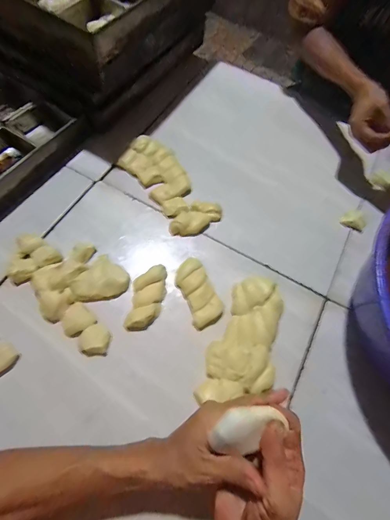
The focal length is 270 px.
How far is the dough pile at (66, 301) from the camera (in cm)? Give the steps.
Endpoints: (14, 252), (111, 339)
True span ≈ 21.8 cm
Span in the image = sqrt((111 - 14)^2 + (339 - 252)^2) = 130 px
Depth = focal length * true span / span in the image = 270 * 21.8 / 130 = 45.3 cm
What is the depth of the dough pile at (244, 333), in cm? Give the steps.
Endpoints: (260, 276), (222, 402)
True span ≈ 21.2 cm
Span in the image = sqrt((260 - 222)^2 + (402 - 276)^2) = 132 px
Depth = focal length * true span / span in the image = 270 * 21.2 / 132 = 43.4 cm
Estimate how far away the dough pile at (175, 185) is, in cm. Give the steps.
Endpoints: (130, 144), (205, 229)
True span ≈ 23.1 cm
Span in the image = sqrt((205 - 130)^2 + (229 - 144)^2) = 113 px
Depth = focal length * true span / span in the image = 270 * 23.1 / 113 = 55.2 cm
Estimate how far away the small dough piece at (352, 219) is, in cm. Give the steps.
Endpoints: (339, 222), (366, 222)
True span ≈ 5.3 cm
Span in the image = 366 - 339 = 27 px
Depth = focal length * true span / span in the image = 270 * 5.3 / 27 = 53.0 cm
